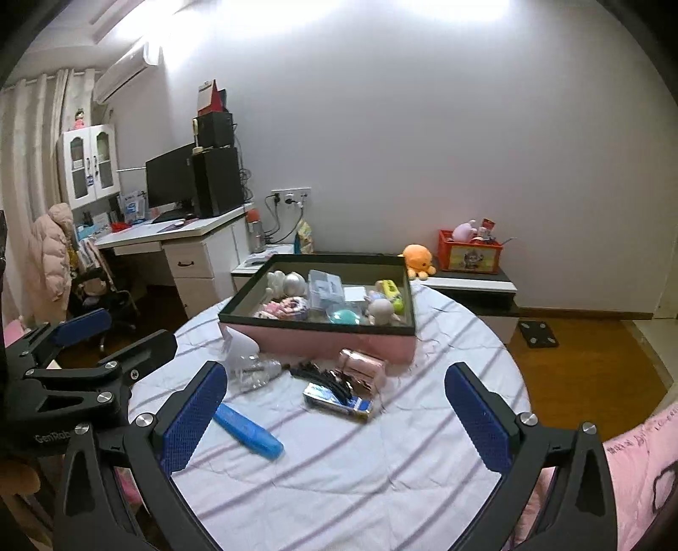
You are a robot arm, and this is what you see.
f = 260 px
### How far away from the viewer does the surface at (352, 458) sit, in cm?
21.1

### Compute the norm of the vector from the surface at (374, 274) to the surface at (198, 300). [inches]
42.0

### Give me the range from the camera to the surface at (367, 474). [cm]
19.5

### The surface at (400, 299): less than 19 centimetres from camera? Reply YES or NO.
NO

